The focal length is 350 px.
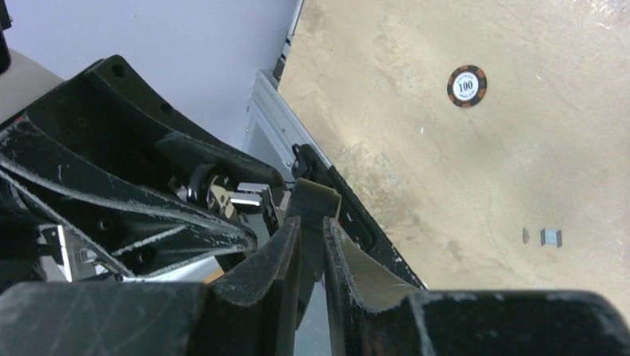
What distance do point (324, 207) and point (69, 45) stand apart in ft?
1.624

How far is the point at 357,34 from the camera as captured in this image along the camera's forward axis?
1.451 feet

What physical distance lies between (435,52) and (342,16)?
6.20 inches

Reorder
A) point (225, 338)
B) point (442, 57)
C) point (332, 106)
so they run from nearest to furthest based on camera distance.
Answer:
point (225, 338)
point (442, 57)
point (332, 106)

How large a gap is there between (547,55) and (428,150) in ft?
0.457

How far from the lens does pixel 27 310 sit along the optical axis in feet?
0.103

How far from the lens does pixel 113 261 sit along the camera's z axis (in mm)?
186

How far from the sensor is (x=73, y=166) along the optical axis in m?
0.159

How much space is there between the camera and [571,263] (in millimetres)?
286

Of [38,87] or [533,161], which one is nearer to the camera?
[38,87]

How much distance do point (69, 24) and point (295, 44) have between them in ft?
1.017

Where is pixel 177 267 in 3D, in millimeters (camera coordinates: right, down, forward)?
(-76, 49, 190)

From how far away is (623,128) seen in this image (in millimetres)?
247

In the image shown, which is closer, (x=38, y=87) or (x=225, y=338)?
(x=225, y=338)

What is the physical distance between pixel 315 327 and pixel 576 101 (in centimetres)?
52.8

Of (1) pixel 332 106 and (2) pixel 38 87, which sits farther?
(1) pixel 332 106

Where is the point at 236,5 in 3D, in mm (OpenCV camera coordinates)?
(-124, -272, 544)

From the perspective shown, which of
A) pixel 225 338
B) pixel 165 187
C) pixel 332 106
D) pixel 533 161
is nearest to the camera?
pixel 225 338

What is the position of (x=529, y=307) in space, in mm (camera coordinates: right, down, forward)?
(20, 12, 32)

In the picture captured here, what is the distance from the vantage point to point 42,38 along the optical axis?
449 millimetres

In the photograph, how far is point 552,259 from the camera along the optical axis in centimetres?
29.7

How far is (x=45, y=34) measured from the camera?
1.472 ft

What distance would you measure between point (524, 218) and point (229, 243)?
0.268 metres
